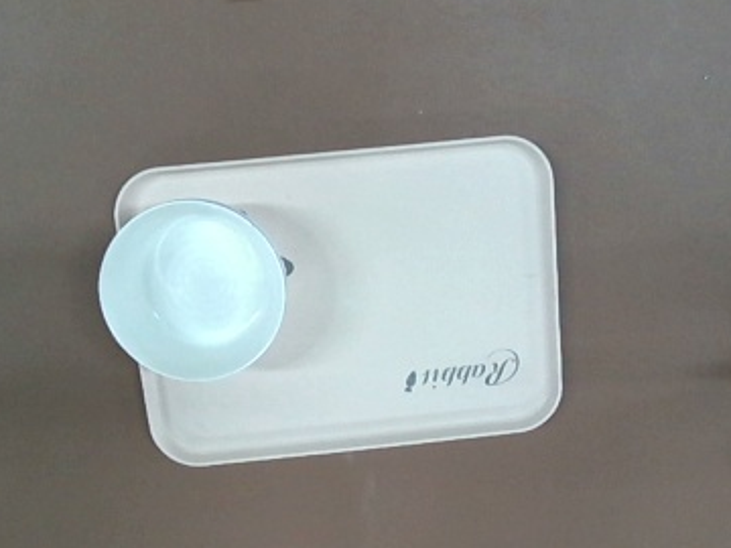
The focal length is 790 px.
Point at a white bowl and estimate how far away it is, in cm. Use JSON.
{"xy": [191, 277], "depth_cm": 54.6}
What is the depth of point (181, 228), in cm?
53.3
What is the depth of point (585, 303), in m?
0.59
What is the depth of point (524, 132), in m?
0.56
